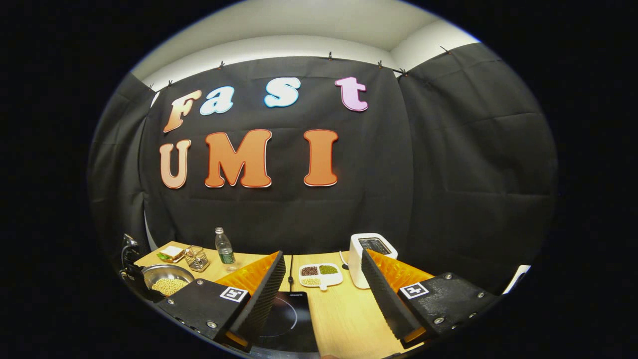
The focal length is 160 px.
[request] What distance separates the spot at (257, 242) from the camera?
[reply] 72.5 centimeters
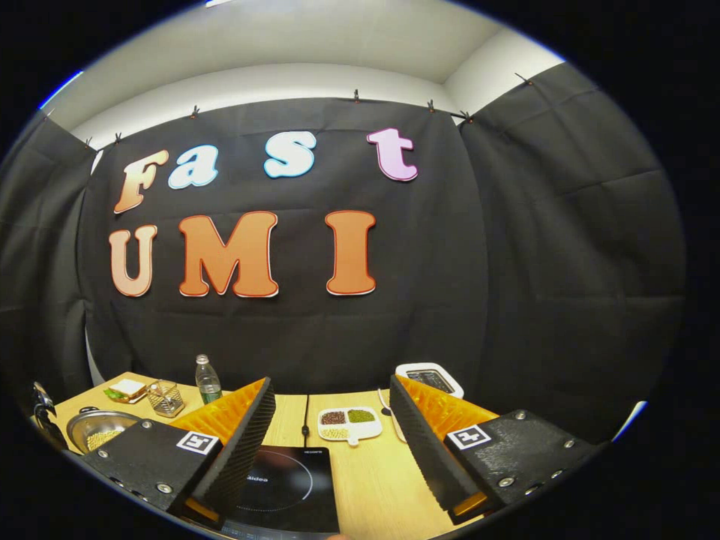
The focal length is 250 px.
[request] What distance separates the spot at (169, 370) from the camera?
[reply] 60.9 centimeters
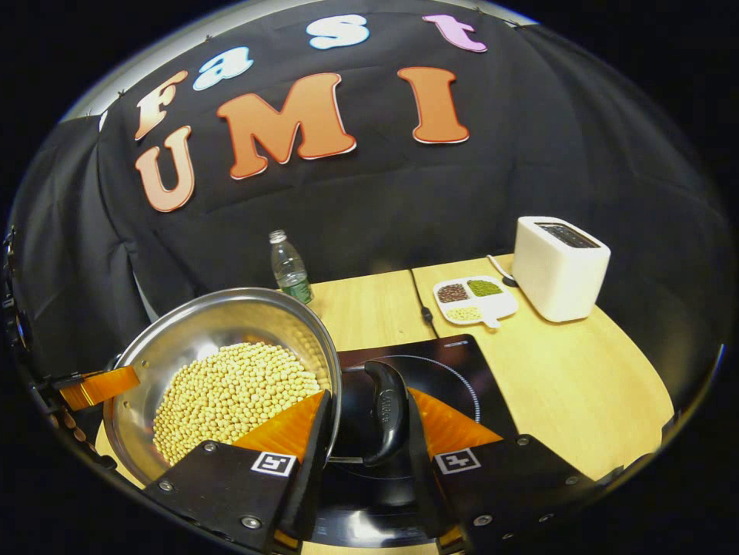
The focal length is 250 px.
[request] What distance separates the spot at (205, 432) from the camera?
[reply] 14.4 centimeters
